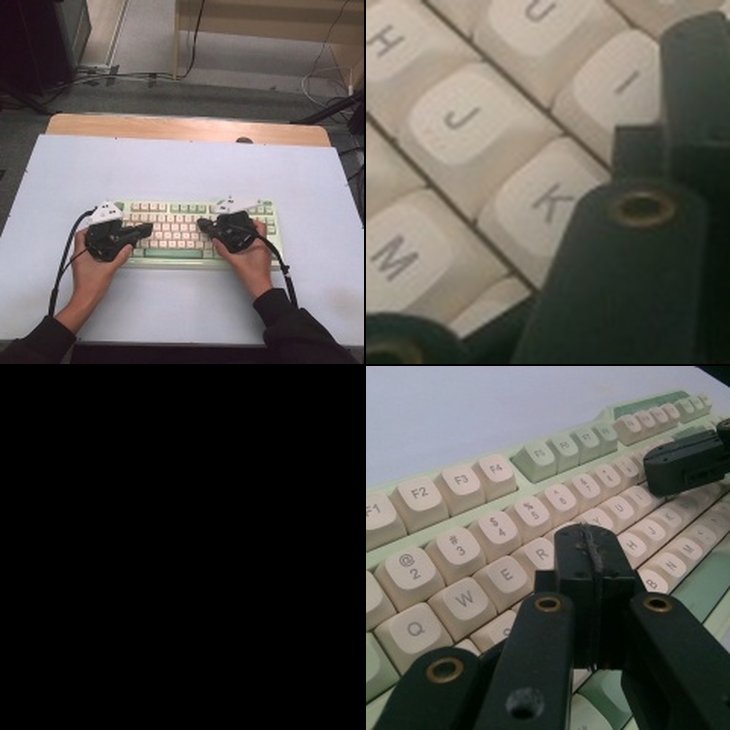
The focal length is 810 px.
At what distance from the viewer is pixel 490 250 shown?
4.42 inches

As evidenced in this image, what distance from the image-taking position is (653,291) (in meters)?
0.063

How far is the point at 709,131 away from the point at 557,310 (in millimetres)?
24

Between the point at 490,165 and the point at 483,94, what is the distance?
1.1cm

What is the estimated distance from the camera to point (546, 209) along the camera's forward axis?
0.355ft

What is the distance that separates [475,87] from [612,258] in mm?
57

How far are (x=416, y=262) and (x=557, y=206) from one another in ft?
0.063

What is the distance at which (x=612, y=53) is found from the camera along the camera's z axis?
0.114 meters

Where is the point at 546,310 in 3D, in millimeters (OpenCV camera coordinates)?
(0, 10, 63)

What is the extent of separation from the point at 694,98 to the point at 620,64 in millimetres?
33

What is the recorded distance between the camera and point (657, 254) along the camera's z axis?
0.219 ft

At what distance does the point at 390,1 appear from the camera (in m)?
0.127

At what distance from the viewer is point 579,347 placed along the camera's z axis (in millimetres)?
59

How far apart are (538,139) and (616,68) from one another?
0.048 ft

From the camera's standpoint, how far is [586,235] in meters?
0.070

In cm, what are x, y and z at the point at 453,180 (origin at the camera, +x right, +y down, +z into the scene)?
(-1.2, -0.1, 11.4)

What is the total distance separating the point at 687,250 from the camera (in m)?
0.067

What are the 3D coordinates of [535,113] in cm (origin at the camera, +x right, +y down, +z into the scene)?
(-0.1, -1.0, 11.7)
